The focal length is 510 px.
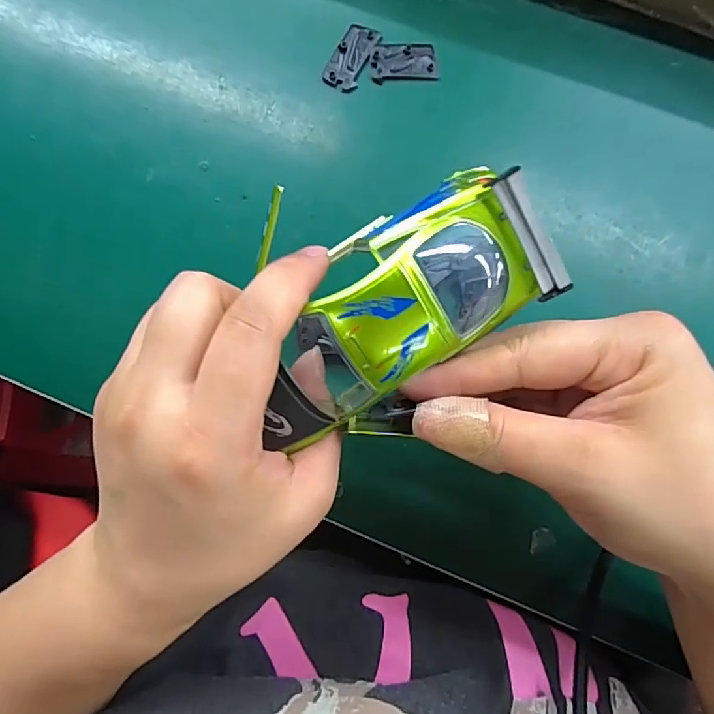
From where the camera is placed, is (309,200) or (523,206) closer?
(523,206)

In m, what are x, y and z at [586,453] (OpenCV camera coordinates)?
(0.066, 0.028, 0.149)

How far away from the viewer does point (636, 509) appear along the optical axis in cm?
14.5

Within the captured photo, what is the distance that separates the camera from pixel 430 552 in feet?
0.853

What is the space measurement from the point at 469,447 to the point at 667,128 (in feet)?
0.637

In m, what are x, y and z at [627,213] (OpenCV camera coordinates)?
(0.132, -0.070, 0.251)

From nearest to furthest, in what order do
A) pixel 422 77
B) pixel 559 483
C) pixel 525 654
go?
pixel 559 483, pixel 525 654, pixel 422 77

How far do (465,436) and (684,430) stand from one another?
0.203ft

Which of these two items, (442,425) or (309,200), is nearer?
(442,425)

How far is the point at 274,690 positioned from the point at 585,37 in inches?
12.81

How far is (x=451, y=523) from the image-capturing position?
0.262 m

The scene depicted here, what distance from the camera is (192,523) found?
0.155 metres

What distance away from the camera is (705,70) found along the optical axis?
0.249 meters

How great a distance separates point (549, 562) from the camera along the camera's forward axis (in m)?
0.245

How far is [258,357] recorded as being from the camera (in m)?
0.146

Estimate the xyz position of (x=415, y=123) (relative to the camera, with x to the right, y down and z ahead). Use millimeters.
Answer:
(30, -119, 263)

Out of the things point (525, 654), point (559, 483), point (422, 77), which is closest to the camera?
point (559, 483)

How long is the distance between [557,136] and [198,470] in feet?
0.750

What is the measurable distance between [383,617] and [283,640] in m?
0.052

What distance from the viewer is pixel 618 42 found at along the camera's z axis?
24.8cm

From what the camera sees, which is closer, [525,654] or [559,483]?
[559,483]

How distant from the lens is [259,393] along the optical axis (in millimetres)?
150

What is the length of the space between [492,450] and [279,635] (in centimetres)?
16.4
